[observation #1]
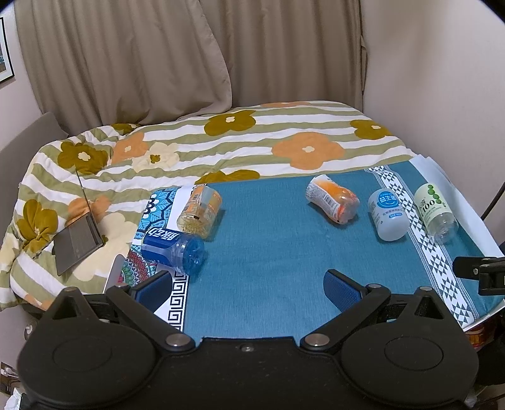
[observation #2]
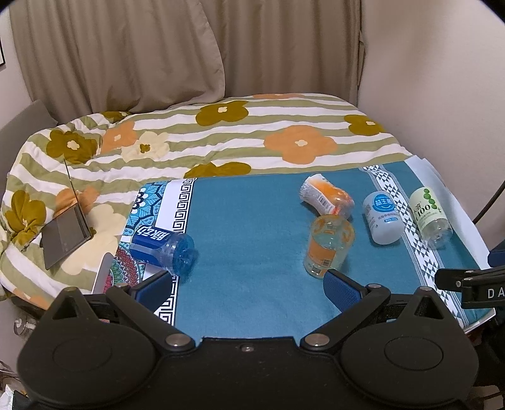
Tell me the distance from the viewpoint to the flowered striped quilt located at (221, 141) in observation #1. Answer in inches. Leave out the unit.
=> 40.7
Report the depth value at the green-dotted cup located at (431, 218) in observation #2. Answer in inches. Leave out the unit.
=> 12.7
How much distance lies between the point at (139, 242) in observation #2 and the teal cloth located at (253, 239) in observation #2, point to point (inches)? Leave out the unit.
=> 7.2
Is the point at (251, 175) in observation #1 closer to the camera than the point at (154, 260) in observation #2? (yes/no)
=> no
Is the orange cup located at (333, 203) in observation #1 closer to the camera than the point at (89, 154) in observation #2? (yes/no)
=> yes
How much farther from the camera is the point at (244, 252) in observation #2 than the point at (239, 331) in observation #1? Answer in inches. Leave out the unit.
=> 3.3
